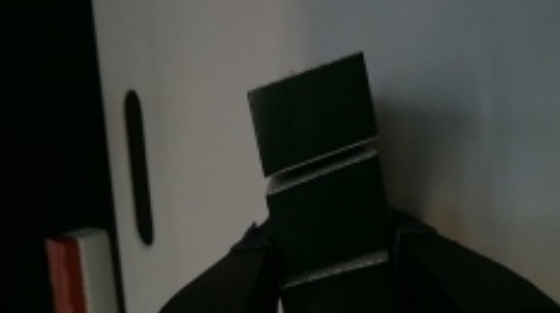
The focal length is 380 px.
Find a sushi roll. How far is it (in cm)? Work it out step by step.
Position in the image: (316, 129)
Edge pixels: (256, 134), (370, 94)
Span in pixels = √((370 − 256)² + (134 − 94)²) = 121 px
Actual span ≈ 3.5 cm
Distance = focal length × actual span / span in pixels = 380 × 3.5 / 121 = 11.0 cm
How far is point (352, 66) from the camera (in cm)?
11.1
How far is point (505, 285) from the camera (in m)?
0.085
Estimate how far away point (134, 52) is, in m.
0.253
